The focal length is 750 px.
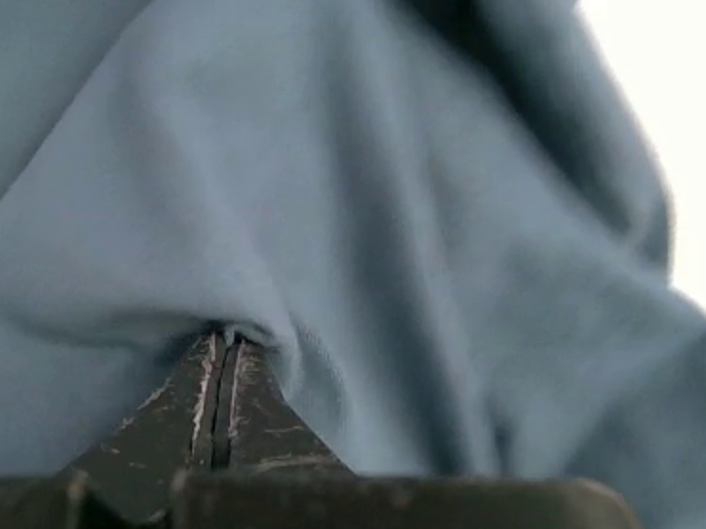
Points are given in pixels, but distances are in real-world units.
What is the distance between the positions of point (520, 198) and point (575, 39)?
0.04 metres

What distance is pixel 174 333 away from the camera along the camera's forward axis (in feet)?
0.45

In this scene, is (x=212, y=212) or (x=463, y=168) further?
(x=463, y=168)

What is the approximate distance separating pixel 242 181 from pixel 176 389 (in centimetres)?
6.0

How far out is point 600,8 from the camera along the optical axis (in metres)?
0.27

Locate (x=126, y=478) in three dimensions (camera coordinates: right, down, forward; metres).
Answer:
(-0.024, 0.023, 0.076)

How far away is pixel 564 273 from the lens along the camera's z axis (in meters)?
0.20

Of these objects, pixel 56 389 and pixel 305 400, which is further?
pixel 305 400

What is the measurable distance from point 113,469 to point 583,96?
0.16 metres

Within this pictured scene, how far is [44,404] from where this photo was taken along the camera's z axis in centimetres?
13.4

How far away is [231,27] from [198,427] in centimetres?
9.2

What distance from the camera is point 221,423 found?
9.7 cm

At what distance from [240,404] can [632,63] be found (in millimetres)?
222

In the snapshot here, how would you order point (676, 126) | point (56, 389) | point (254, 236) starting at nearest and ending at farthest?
1. point (56, 389)
2. point (254, 236)
3. point (676, 126)

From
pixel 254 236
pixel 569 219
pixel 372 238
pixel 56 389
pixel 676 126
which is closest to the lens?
pixel 56 389

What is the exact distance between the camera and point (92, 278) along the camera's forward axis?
132 millimetres

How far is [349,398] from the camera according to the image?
17.3 centimetres

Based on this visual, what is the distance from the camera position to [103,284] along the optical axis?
13.2 centimetres

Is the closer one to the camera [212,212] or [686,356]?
[212,212]

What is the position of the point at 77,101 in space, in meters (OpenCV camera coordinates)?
(-0.056, -0.033, 0.146)

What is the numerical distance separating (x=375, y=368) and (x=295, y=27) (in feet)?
0.27

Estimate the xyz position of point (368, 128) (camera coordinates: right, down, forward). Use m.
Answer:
(0.003, -0.031, 0.173)

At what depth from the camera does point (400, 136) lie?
177 millimetres
